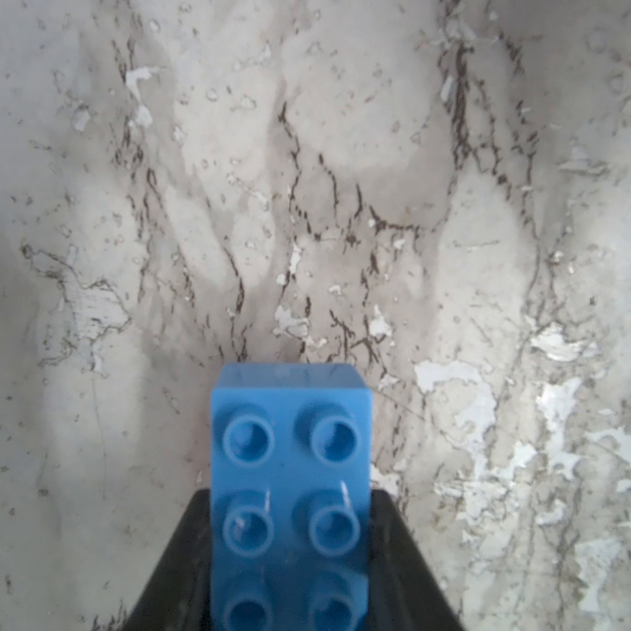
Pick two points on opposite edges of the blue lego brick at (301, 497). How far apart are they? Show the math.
True size: about 3.1 cm
Edge pixels: (211, 497), (369, 497)
Size in pixels = 369 - 211 = 158 px
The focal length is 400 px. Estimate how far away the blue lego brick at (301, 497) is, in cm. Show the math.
Distance from the camera = focal length * true size / size in pixels = 400 * 3.1 / 158 = 7.8 cm
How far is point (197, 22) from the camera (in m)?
0.114
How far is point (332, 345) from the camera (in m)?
0.118
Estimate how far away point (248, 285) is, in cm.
11.8
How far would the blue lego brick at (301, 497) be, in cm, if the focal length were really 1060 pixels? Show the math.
Distance from the camera = focal length * true size / size in pixels = 1060 * 3.1 / 158 = 20.8 cm
